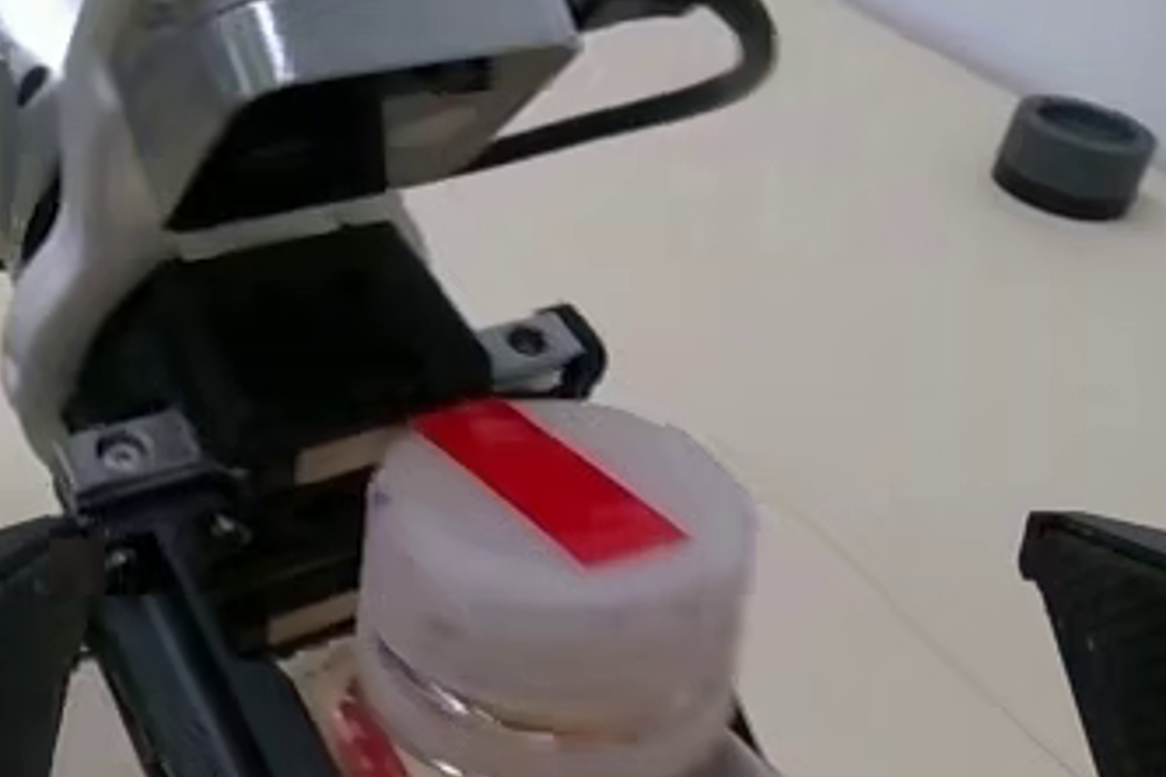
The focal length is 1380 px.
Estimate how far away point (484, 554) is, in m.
0.14
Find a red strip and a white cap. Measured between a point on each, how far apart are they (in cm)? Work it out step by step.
Red strip: pixel (568, 498), depth ~ 14.3 cm
White cap: pixel (547, 673), depth ~ 13.5 cm
Difference across the image ~ 1.7 cm
Depth difference = 14.3 - 13.5 = 0.8 cm
Straight-line distance = sqrt(difference across the image**2 + depth difference**2) = sqrt(1.7**2 + 0.8**2) = 1.9 cm
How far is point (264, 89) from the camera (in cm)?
13.2
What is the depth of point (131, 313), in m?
0.19
